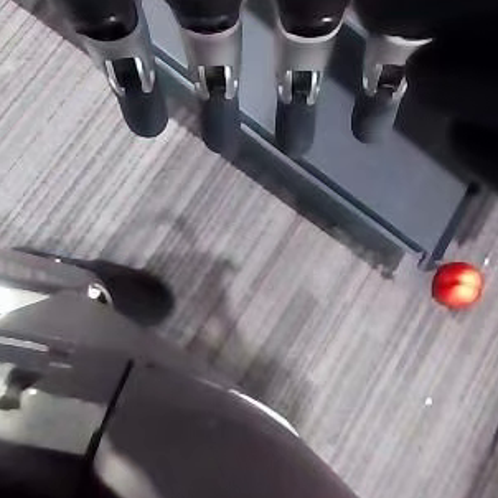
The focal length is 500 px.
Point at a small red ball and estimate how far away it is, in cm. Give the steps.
Location: (455, 281)
Endpoints: (457, 261), (457, 307)
Apparent span = 307 - 261 = 46 px
Physical span: about 6.1 cm
Distance = focal length * physical span / apparent span = 500 * 6.1 / 46 = 66.3 cm
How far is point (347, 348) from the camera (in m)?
0.656
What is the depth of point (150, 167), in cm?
59.0
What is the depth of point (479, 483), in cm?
70.6
